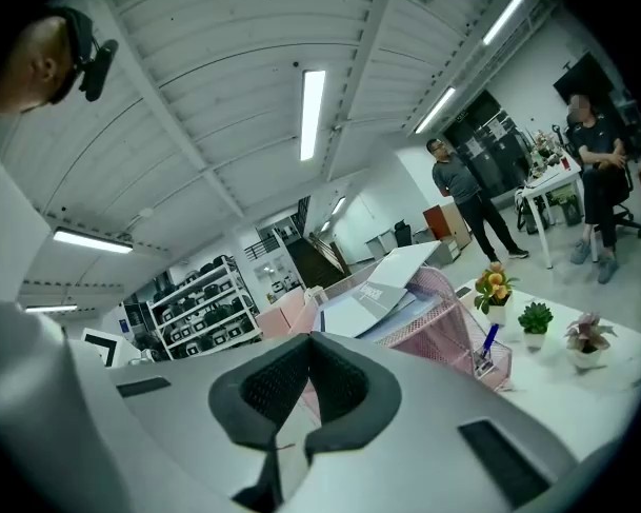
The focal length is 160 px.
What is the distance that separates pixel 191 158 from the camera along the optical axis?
121.3 centimetres

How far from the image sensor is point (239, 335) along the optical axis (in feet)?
7.97

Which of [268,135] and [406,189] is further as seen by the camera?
[406,189]

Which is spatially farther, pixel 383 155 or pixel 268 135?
pixel 383 155

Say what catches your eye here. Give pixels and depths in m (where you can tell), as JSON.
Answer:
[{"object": "organizer", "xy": [451, 326], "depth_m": 0.167}, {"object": "blue pen", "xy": [486, 348]}, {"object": "notebook", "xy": [373, 299]}]

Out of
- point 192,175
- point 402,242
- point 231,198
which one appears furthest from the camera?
point 402,242

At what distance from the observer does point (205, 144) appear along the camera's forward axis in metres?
1.32

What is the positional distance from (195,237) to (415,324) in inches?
153.49

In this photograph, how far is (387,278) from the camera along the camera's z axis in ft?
0.94

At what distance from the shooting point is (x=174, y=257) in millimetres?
2745

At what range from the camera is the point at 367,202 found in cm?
416.4

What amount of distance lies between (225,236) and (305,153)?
2293mm

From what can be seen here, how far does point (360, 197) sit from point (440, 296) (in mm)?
4592

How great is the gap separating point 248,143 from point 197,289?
287.4 cm

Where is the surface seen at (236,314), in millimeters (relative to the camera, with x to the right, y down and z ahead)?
(-1412, 987, 2393)

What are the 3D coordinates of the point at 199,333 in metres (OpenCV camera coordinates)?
(-2.180, 1.417, 2.280)

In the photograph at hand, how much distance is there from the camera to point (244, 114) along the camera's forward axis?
1.25 meters

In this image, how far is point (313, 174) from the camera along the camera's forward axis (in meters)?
3.18
